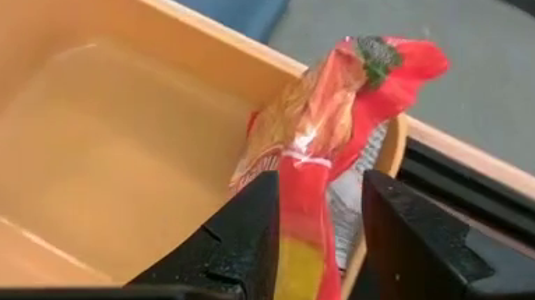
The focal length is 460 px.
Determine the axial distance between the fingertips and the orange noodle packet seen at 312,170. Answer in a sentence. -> The forward distance from the fingertips along the gripper's pointing direction to the orange noodle packet seen at 312,170 is 0.7 in.
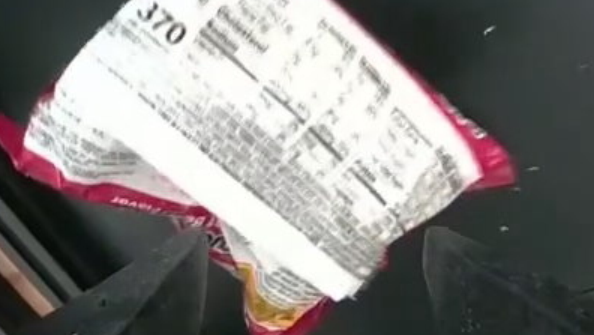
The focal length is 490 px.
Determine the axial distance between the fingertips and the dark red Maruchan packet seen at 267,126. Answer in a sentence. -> The forward distance from the fingertips along the gripper's pointing direction to the dark red Maruchan packet seen at 267,126 is 0.3 in.
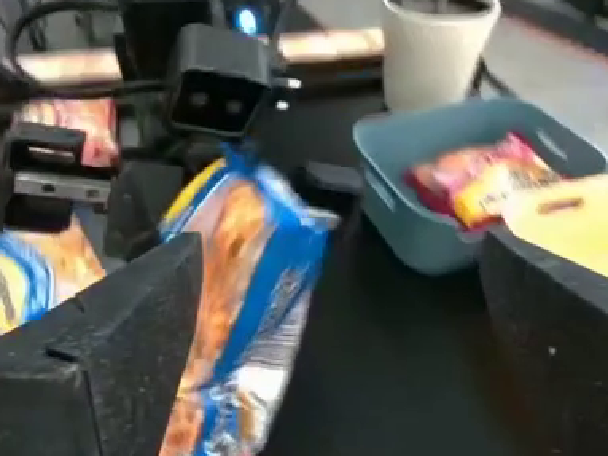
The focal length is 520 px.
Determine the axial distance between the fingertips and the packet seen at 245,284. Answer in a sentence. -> The forward distance from the fingertips along the gripper's pointing direction to the packet seen at 245,284 is 1.7 in.
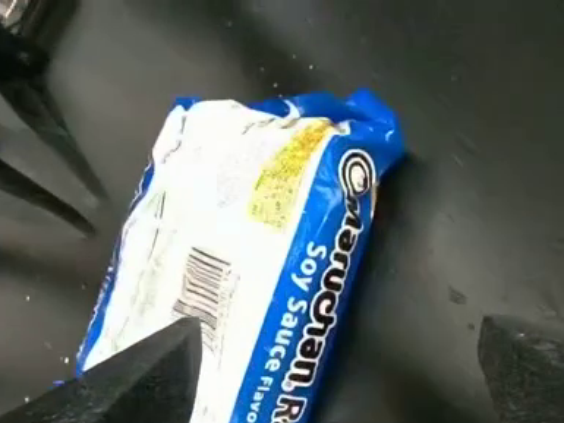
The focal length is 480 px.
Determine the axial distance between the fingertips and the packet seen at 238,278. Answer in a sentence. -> The forward distance from the fingertips along the gripper's pointing direction to the packet seen at 238,278 is 1.0 in.
